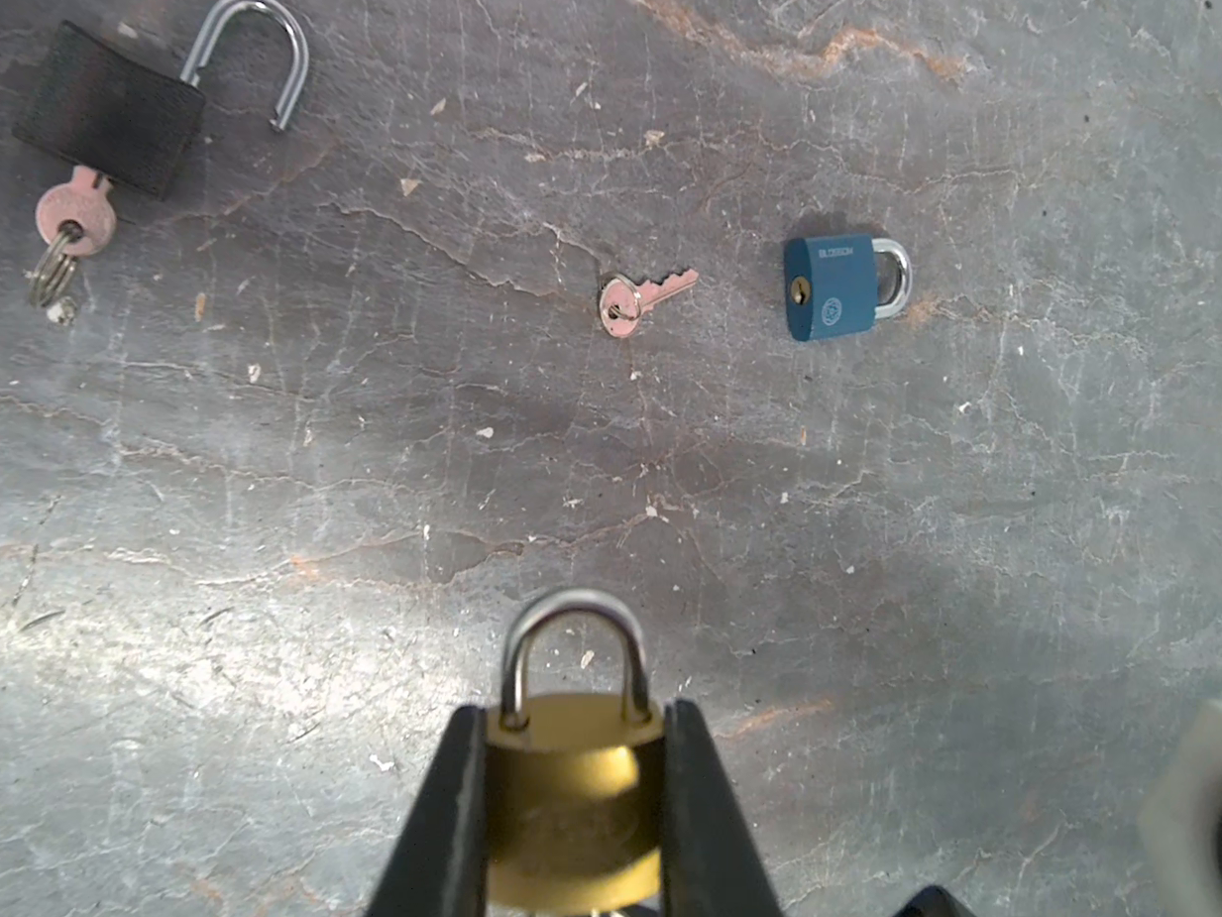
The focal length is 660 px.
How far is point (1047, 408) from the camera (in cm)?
34.5
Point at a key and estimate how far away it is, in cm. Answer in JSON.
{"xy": [627, 298], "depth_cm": 23.2}
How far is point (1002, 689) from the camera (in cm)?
35.0
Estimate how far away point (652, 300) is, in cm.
23.7
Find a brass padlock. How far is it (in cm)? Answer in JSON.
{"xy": [575, 748], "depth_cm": 8.1}
